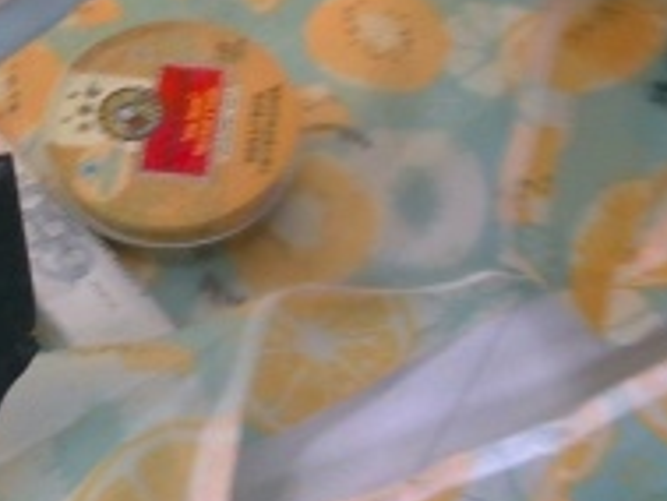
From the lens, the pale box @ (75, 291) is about 8 inches away.
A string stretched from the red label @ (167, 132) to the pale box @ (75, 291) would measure 2 inches.
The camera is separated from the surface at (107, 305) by 8 inches.
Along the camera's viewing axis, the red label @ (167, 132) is 8 inches out.
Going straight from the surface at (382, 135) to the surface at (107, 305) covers 4 inches.
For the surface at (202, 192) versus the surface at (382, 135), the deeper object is the surface at (382, 135).
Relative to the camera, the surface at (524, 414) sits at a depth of 8 inches.
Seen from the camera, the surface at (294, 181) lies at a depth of 9 inches.
